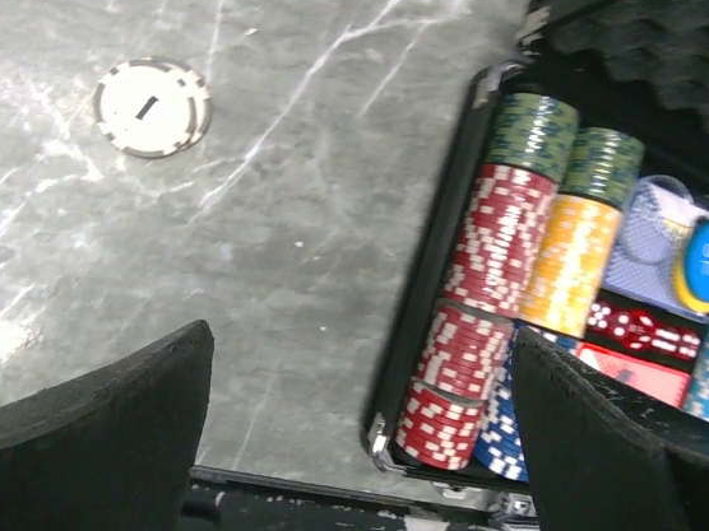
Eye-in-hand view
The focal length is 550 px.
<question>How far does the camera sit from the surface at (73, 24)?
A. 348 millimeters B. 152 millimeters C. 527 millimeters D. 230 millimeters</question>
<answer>D. 230 millimeters</answer>
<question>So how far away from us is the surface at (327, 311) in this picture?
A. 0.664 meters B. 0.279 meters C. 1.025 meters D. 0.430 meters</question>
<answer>B. 0.279 meters</answer>
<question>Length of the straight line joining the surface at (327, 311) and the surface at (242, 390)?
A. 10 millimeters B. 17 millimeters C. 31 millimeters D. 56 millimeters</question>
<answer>D. 56 millimeters</answer>
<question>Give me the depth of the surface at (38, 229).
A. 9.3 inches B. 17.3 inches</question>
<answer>A. 9.3 inches</answer>
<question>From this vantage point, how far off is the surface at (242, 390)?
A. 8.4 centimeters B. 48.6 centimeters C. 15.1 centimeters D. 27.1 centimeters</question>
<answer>D. 27.1 centimeters</answer>
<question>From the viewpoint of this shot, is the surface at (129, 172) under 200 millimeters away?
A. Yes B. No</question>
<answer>B. No</answer>
